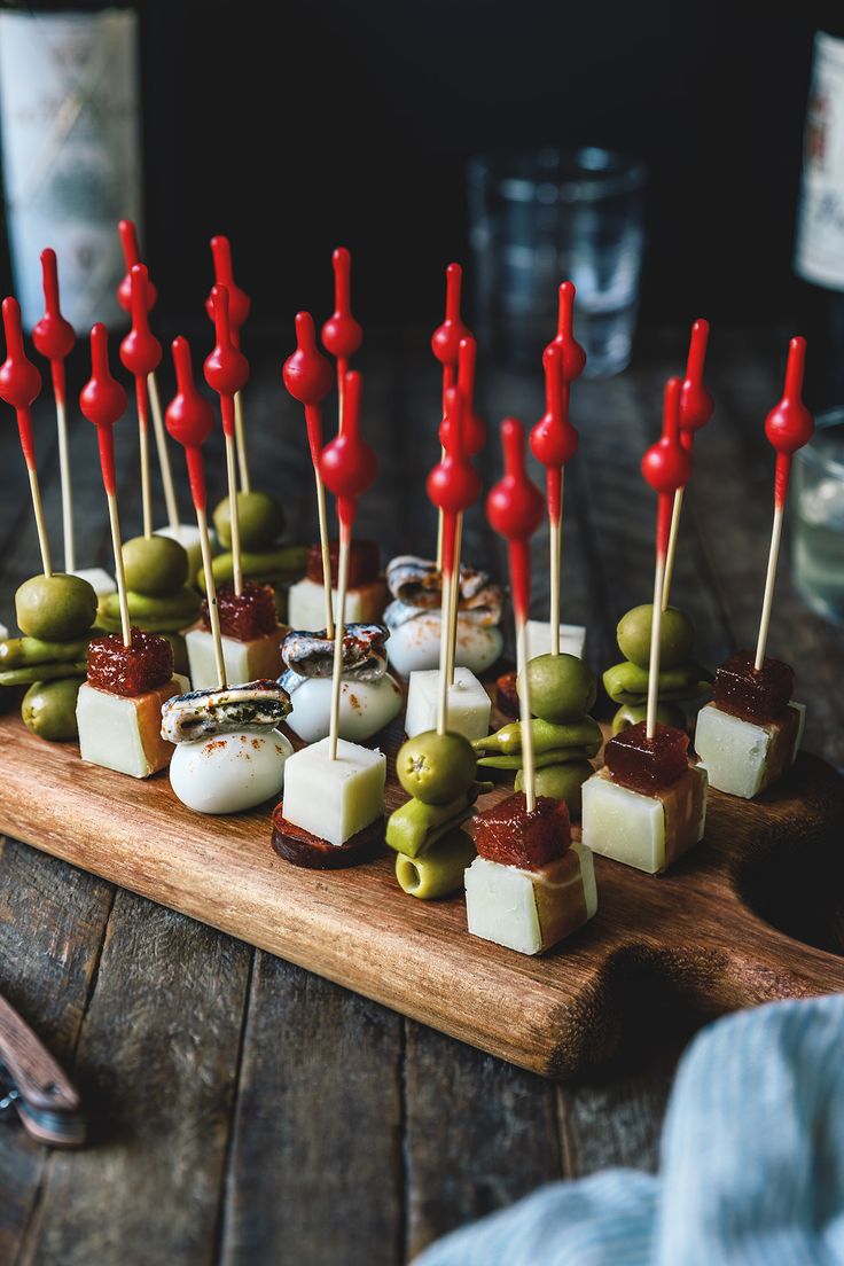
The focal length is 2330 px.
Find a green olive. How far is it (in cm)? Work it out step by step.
Pixel: (55, 607)
Edges: (15, 609), (95, 604)
Size in the image = √((95 − 15)² + (609 − 604)²) = 80 px
Actual size ≈ 2.1 cm
Depth = focal length × actual size / size in the image = 2330 × 2.1 / 80 = 61.2 cm
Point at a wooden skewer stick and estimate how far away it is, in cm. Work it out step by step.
Pixel: (516, 528)
Edges: (509, 417), (532, 810)
Size in the image = √((532 − 509)² + (810 − 417)²) = 394 px
Actual size ≈ 8.4 cm
Depth = focal length × actual size / size in the image = 2330 × 8.4 / 394 = 49.7 cm
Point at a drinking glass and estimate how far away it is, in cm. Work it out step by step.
Pixel: (555, 248)
Edges: (548, 149), (586, 375)
Size in the image = √((586 − 548)² + (375 − 149)²) = 229 px
Actual size ≈ 9.8 cm
Depth = focal length × actual size / size in the image = 2330 × 9.8 / 229 = 99.7 cm
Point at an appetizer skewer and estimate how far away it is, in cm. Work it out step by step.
Pixel: (748, 677)
Edges: (741, 794), (802, 338)
Size in the image = √((802 − 741)² + (794 − 338)²) = 460 px
Actual size ≈ 11.5 cm
Depth = focal length × actual size / size in the image = 2330 × 11.5 / 460 = 58.2 cm
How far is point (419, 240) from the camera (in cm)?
104.9
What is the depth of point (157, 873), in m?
0.569
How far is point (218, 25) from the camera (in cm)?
99.2
